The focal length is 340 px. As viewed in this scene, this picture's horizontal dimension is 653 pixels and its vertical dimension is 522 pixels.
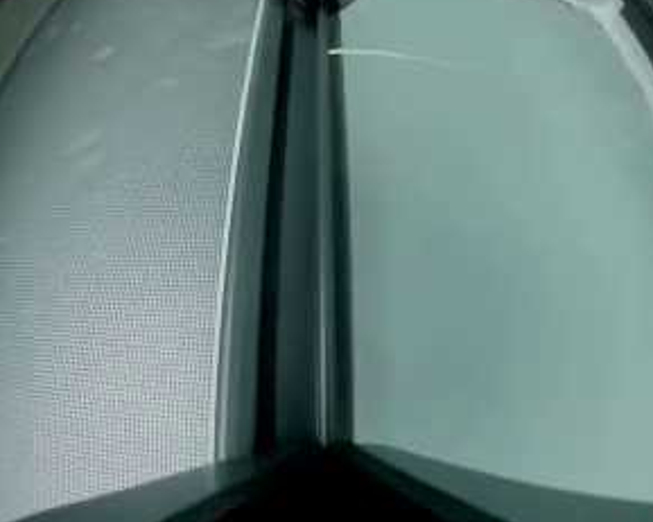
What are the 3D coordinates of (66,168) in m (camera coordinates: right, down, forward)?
(-0.177, -0.066, 0.198)

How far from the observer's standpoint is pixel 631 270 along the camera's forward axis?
21.3 cm

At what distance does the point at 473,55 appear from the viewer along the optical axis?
28.0 centimetres

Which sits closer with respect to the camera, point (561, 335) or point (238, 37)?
point (561, 335)

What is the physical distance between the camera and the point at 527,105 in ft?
0.864

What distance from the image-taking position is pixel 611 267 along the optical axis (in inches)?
8.33

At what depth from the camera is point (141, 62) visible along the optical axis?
0.240 metres

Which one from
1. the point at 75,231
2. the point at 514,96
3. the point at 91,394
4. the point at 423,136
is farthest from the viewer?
the point at 514,96

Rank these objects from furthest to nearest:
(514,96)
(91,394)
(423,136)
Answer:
(514,96), (423,136), (91,394)

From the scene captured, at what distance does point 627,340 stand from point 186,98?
1.181 feet

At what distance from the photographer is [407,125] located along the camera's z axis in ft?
0.770

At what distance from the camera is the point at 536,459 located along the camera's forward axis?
0.531 ft

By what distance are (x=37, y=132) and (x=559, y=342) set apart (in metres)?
0.397

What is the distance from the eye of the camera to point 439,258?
0.198 metres

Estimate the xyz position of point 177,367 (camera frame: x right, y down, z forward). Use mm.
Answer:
(-77, 54, 161)

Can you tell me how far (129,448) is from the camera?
0.143m

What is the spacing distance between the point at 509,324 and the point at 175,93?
0.277m

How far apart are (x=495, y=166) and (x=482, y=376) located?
14.9 centimetres

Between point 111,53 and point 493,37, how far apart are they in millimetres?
361

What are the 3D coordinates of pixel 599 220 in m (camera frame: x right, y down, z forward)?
(0.214, -0.035, 0.226)

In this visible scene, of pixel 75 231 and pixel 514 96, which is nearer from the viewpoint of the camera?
pixel 75 231

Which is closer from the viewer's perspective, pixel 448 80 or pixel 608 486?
pixel 608 486

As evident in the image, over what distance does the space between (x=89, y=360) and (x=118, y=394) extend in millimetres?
26
